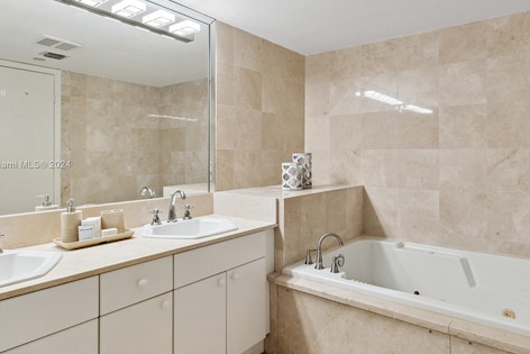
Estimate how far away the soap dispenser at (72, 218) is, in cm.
170.5
